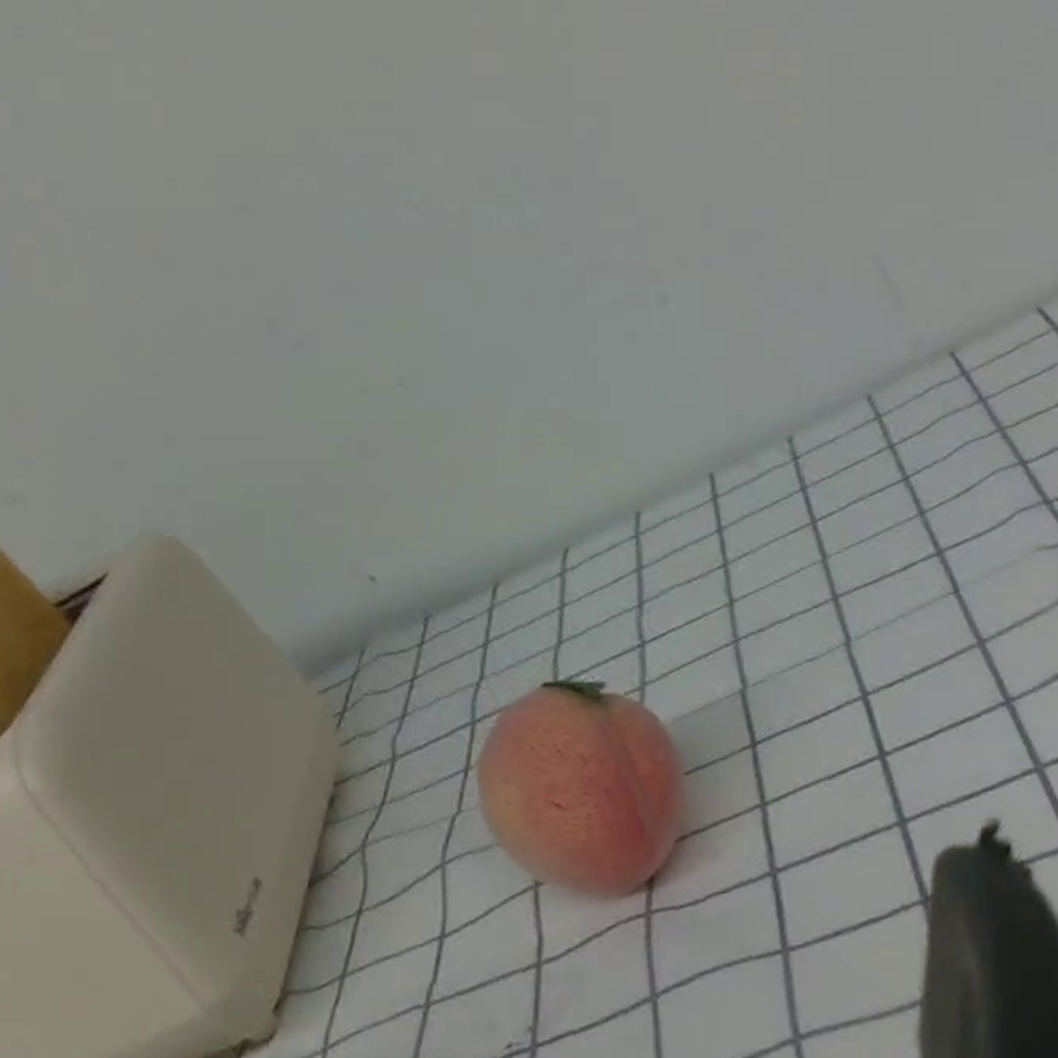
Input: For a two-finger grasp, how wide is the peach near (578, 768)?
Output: 2.9 inches
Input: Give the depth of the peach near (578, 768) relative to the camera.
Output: 19.4 inches
